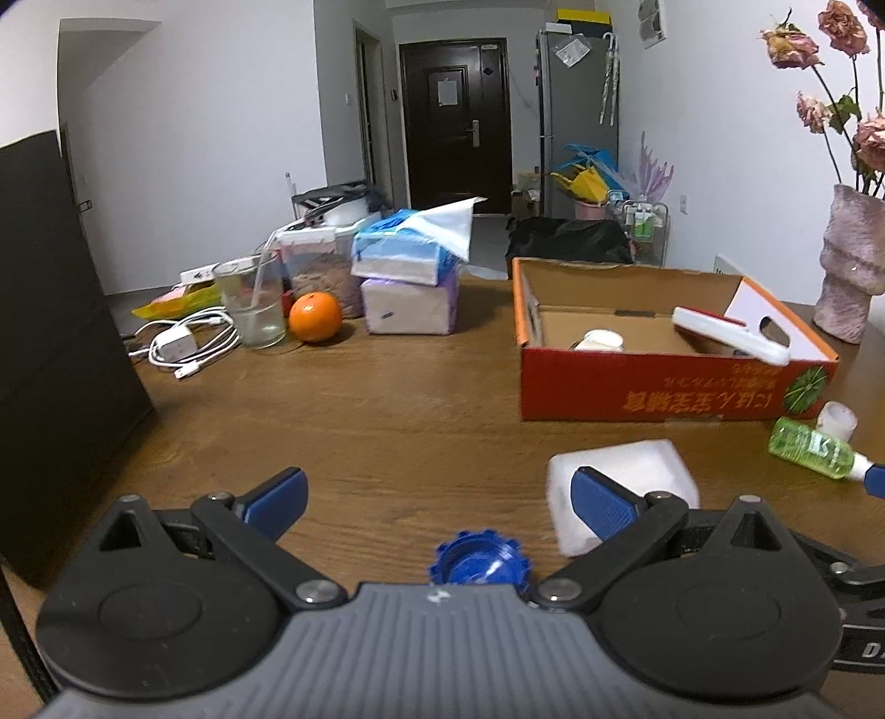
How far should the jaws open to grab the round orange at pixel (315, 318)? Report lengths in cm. 6.4 cm.
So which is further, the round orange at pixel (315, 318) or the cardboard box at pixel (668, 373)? The round orange.
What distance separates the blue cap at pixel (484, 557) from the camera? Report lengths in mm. 220 mm.
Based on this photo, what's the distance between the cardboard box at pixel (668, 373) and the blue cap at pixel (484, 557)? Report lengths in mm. 196 mm.
